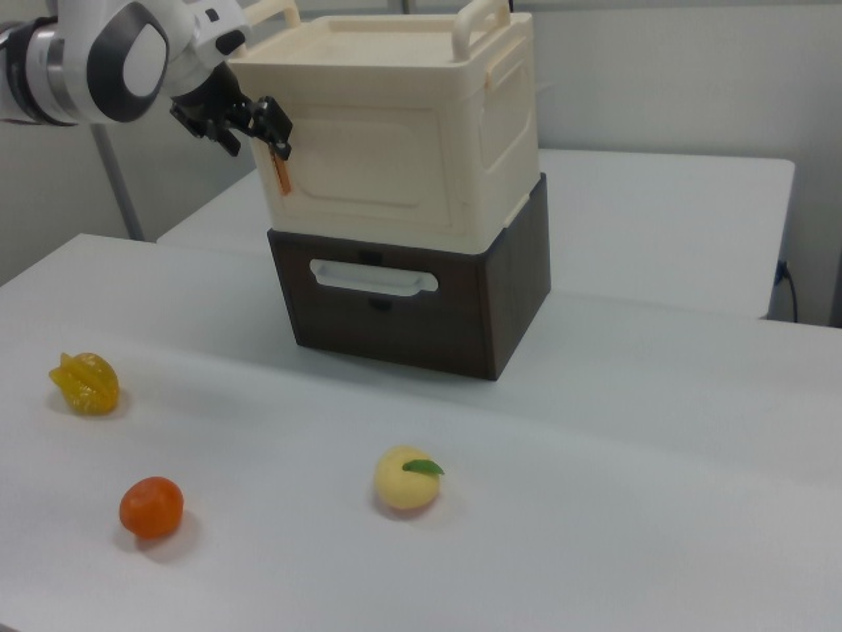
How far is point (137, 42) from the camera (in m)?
0.753
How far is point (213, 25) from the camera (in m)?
0.858
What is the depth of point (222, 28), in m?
0.856
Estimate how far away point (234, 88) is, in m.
0.927
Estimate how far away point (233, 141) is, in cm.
105.5
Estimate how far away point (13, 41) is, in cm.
76.8
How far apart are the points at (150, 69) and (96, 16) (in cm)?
6.4
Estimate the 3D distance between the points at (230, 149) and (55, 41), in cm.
32.2
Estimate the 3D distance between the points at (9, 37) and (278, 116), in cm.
29.4
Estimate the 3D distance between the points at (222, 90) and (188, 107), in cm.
4.4
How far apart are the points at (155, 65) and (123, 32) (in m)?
0.043
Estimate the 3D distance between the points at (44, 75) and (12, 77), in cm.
4.0
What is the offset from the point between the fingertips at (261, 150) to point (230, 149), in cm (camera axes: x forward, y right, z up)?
0.1, -4.0, 0.2
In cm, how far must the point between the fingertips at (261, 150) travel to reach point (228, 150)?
4.3
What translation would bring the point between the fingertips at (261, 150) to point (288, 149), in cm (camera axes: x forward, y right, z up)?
-2.9, 4.1, -0.4
